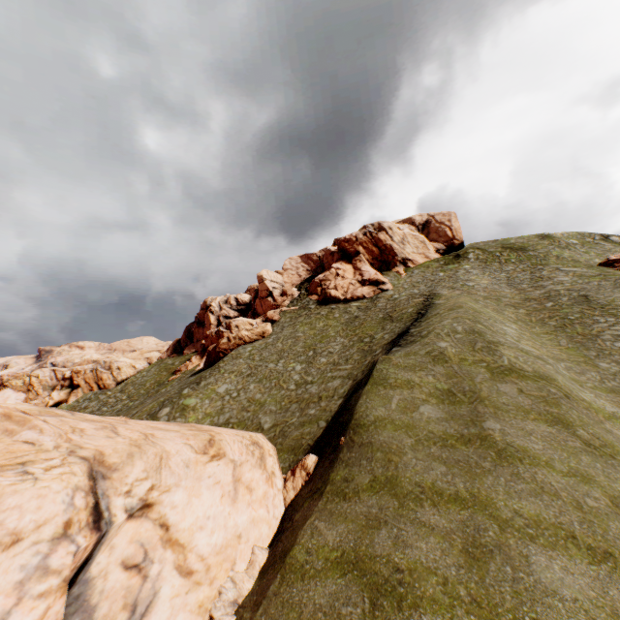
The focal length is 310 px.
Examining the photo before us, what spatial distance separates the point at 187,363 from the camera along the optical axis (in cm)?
5534

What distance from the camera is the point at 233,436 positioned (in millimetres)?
14930

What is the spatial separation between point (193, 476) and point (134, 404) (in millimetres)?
42612

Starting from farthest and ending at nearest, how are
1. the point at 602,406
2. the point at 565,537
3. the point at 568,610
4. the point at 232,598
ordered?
1. the point at 602,406
2. the point at 232,598
3. the point at 565,537
4. the point at 568,610

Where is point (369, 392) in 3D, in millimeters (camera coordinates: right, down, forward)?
(3399, 4726, 17688)

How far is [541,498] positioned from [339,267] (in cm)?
4983

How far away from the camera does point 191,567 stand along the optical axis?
32.3ft

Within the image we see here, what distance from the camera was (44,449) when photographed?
920 cm

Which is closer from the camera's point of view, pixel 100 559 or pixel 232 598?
pixel 100 559

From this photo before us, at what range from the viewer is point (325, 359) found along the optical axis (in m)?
35.8

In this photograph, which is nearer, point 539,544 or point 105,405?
point 539,544

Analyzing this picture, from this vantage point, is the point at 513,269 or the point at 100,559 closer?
the point at 100,559

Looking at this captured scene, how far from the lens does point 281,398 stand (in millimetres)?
30594

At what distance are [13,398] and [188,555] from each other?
18720 millimetres

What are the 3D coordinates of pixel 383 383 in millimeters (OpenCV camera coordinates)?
(4317, 4317, 18297)

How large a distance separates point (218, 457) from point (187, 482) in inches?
77.5

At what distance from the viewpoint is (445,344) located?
20812 mm

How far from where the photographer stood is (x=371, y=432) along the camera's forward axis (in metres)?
14.7

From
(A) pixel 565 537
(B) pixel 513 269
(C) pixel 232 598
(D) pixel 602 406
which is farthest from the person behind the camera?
(B) pixel 513 269

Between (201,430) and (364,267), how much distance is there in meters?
46.4

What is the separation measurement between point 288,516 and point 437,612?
24.4 ft

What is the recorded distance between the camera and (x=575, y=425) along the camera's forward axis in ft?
45.0

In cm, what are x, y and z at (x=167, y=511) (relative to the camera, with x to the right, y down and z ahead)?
(-466, 659, 1011)
